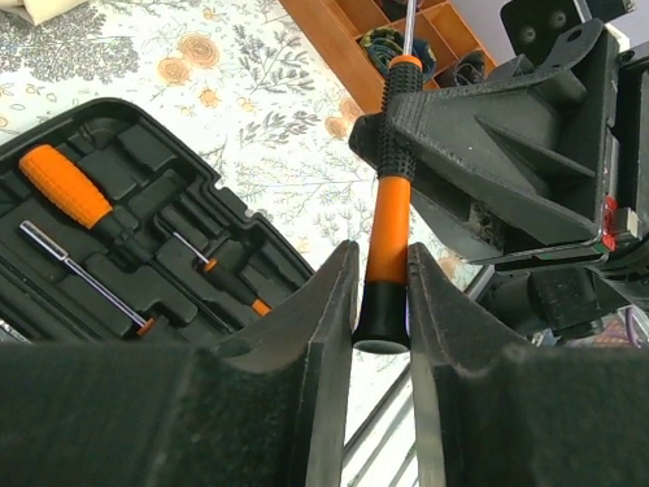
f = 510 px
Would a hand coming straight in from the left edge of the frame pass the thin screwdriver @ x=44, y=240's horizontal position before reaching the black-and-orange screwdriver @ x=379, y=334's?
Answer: Yes.
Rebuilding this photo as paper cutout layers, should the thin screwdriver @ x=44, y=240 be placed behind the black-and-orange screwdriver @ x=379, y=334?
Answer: Yes.
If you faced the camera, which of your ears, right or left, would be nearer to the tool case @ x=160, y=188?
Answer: Right.
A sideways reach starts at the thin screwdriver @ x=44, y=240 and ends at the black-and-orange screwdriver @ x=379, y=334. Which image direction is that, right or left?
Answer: Right.
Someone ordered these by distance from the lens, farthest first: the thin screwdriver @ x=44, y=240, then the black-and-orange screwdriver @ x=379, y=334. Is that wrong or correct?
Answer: Correct.
